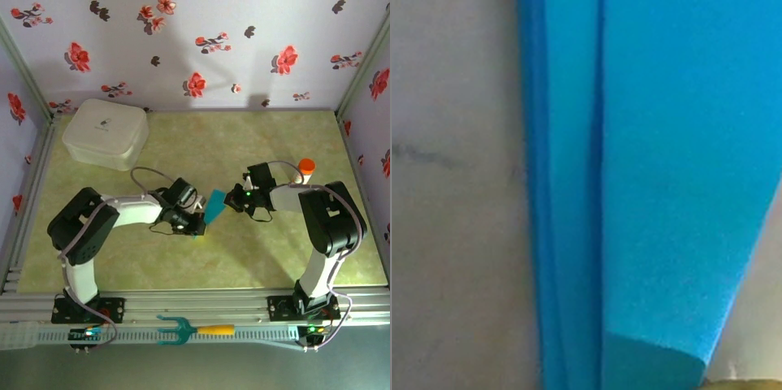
Q: distance between pixel (573, 81) and pixel (553, 290)? Use inches. 0.9
depth of pixel (573, 81)
Use inches. 2.9
What depth does the camera see pixel (657, 177) at? Use inches. 3.1
How far back from the lens is pixel (477, 201)? Use inches. 2.8
